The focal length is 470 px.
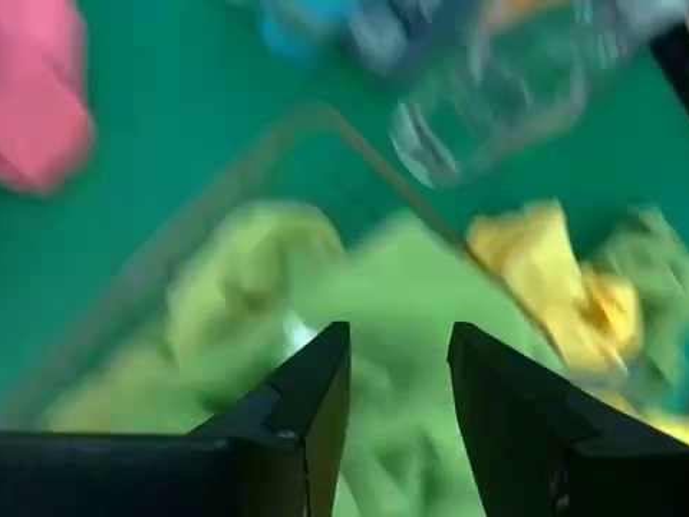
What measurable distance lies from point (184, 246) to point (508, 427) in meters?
0.288

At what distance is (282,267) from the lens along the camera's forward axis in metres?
0.256

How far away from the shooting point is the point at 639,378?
43.5 cm

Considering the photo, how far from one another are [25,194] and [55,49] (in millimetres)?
90

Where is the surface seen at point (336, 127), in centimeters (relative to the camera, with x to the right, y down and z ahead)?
(-0.7, -10.9, 38.8)

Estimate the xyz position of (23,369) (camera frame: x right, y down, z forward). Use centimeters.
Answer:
(-19.1, 6.6, 27.3)

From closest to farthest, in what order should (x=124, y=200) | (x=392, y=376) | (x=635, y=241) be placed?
(x=392, y=376), (x=124, y=200), (x=635, y=241)

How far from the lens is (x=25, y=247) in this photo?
0.929ft

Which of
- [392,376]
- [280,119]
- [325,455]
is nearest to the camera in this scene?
[325,455]

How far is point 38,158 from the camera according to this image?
0.274 m

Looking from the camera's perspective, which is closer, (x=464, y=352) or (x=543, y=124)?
(x=464, y=352)

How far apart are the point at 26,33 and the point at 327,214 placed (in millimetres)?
221

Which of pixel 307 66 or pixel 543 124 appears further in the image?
pixel 307 66

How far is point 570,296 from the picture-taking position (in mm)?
398

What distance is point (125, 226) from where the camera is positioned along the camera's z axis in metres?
0.309

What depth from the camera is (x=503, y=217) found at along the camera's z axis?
1.475 ft

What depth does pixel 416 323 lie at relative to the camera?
0.743 ft

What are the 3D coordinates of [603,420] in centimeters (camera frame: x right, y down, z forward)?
(3.5, 2.2, 6.1)

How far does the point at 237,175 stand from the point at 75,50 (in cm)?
13.4

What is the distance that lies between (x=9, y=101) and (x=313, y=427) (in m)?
0.286

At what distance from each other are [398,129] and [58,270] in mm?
280

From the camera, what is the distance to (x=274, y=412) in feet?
0.210
